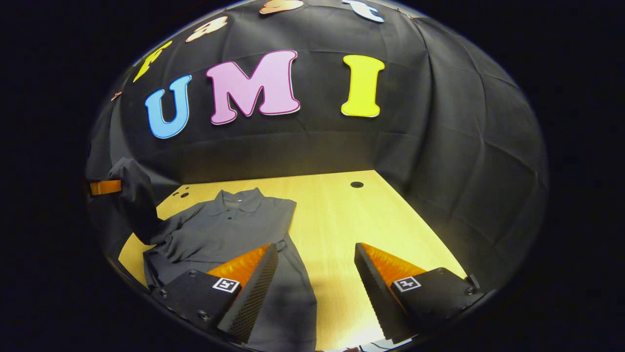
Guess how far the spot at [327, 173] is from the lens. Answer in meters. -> Depth: 0.696 meters.
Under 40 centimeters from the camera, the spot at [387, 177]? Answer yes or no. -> no
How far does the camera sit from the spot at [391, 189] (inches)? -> It's 20.2 inches away.
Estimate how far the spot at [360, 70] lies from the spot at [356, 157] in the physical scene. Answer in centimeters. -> Around 41.5 centimeters.
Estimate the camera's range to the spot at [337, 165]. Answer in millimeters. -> Depth: 683 millimeters.
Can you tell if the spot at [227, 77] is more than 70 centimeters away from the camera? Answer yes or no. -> no
